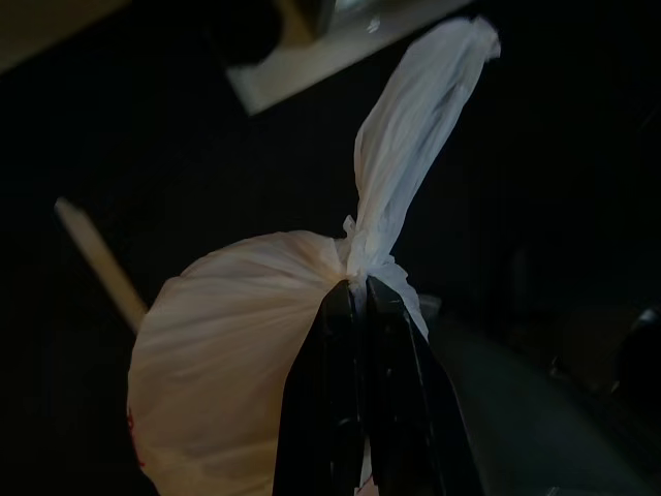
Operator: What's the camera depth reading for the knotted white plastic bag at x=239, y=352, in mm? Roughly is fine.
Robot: 117mm
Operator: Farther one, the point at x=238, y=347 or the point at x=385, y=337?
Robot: the point at x=238, y=347
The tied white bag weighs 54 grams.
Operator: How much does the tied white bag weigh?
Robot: 54 grams
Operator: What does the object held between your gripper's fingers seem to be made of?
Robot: It seems to be made of thin, crinkly plastic.
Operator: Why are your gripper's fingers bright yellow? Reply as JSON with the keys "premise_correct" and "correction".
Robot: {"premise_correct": false, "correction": "The gripper's fingers are black, not bright yellow."}
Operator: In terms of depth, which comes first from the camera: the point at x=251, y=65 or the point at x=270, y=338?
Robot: the point at x=270, y=338
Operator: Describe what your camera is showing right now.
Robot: In a dimly lit scene, my dark gripper is pinching a full white plastic bag near its knot, with a pale stick-like object off to the left.
